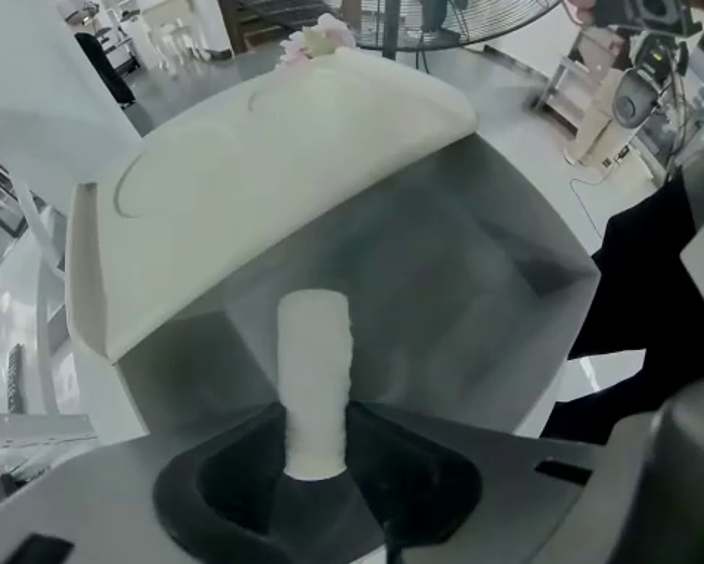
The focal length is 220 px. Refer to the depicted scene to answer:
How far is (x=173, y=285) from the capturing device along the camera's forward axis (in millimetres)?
77

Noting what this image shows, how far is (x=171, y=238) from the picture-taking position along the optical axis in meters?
0.084

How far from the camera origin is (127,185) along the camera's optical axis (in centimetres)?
9.6

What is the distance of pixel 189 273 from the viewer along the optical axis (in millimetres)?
80

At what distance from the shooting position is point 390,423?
0.252 ft

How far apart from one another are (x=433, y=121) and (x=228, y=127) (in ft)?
0.431

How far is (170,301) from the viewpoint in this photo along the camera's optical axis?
7.5 centimetres

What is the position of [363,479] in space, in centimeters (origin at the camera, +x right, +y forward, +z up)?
(0.8, 7.5, -8.2)

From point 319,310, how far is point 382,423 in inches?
2.16

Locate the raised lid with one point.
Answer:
(284, 164)

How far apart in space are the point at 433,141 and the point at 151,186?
17.0 cm

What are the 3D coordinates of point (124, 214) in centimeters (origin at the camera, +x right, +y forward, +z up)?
(-13.0, 8.7, 4.2)

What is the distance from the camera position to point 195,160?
0.104 m

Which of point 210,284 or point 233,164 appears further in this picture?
point 233,164

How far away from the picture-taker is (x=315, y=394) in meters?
0.093

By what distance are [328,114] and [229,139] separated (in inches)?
2.50

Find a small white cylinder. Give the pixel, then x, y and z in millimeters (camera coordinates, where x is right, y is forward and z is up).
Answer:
(316,363), at (-15, 95, -37)

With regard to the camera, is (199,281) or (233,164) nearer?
(199,281)
